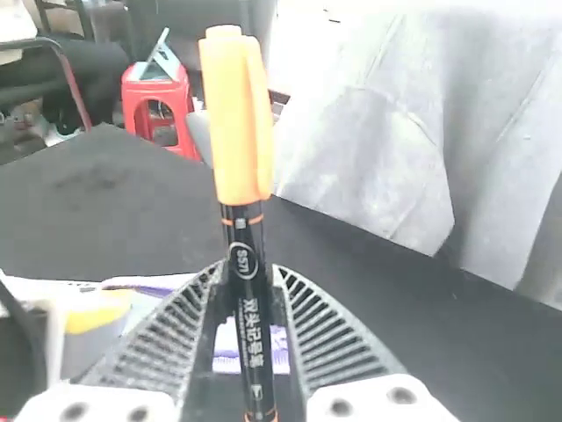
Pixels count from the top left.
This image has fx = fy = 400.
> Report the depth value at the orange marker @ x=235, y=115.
The orange marker @ x=235, y=115 sits about 11.1 centimetres away.
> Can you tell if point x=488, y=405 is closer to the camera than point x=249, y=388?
No
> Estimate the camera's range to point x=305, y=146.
Roughly 47.2 centimetres from the viewpoint.
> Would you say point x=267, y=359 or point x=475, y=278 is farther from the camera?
Point x=475, y=278.
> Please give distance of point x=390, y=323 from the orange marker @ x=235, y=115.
The distance is about 31.1 centimetres.
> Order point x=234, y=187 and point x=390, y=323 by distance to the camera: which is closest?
Looks like point x=234, y=187.
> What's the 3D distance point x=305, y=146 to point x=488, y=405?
It comes to 30.7 centimetres.
